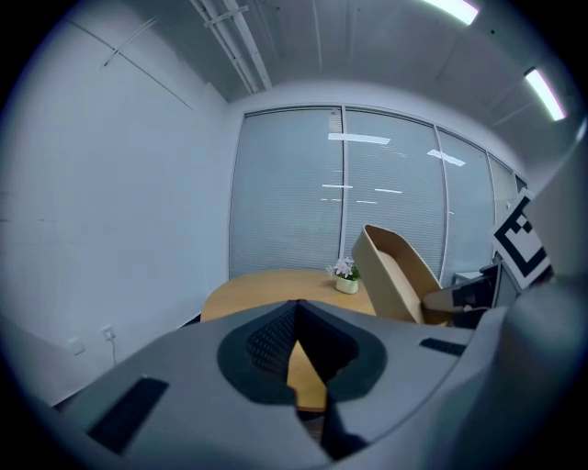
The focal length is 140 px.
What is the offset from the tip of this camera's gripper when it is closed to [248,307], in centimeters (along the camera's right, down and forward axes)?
(-19.1, 23.5, 39.0)

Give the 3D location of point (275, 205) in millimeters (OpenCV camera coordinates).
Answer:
(-169, -267, 1180)

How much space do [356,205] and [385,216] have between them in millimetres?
276

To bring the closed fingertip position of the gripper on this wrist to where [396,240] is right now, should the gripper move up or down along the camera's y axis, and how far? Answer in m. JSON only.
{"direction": "up", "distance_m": 0.045}

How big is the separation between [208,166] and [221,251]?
2.688 feet

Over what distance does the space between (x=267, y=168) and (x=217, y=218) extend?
65.9 centimetres

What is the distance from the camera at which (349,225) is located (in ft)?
3.599

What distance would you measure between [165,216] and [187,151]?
1.807 ft

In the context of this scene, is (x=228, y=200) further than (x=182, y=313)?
Yes

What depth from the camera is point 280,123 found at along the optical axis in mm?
1131

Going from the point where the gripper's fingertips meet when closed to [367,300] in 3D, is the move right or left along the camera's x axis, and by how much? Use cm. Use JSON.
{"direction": "right", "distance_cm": 35.7}

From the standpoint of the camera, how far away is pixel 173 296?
793mm

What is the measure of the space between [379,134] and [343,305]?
145.5 cm

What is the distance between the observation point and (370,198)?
3.472 ft

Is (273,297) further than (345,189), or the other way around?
(345,189)

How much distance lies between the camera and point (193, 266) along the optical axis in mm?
983

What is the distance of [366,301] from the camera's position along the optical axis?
59.6cm

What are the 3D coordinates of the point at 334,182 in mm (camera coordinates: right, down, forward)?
(340, -454, 1102)

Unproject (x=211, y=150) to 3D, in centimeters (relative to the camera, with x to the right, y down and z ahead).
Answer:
(-78.9, -82.0, 108.1)

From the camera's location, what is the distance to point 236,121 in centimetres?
114.8

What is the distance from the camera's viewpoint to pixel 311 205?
113.8cm

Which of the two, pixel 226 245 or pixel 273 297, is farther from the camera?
pixel 226 245

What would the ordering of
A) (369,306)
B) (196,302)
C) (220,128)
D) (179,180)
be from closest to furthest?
(369,306) → (179,180) → (196,302) → (220,128)

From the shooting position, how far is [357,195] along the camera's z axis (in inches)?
42.27

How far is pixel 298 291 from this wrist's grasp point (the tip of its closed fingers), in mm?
637

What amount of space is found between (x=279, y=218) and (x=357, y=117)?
124.0 centimetres

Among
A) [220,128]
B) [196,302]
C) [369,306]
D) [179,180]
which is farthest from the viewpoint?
[220,128]
